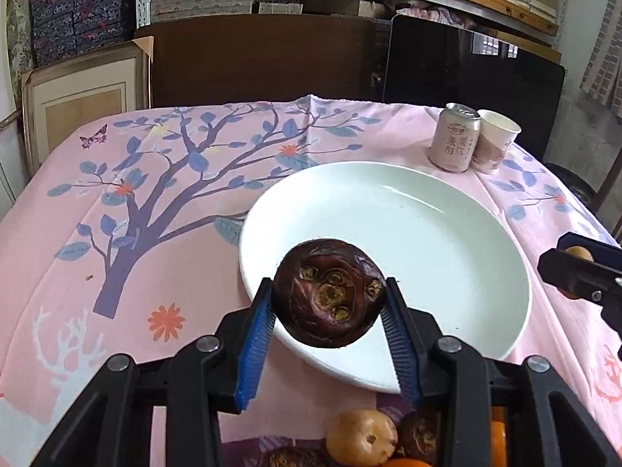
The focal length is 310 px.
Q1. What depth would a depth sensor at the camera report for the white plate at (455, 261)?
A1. 27.7 centimetres

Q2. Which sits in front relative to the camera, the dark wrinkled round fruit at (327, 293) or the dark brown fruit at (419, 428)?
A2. The dark wrinkled round fruit

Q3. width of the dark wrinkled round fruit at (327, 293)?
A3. 4.0 centimetres

